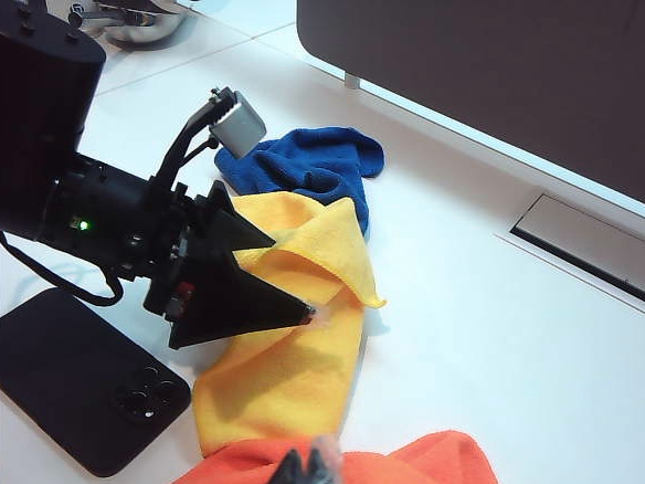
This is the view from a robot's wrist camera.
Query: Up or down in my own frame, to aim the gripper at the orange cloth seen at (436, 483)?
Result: down
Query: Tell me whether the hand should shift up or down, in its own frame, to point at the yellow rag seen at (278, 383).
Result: down
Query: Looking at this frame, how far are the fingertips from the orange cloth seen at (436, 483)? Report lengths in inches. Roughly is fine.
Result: 9 in
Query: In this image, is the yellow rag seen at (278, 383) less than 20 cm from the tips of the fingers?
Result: no
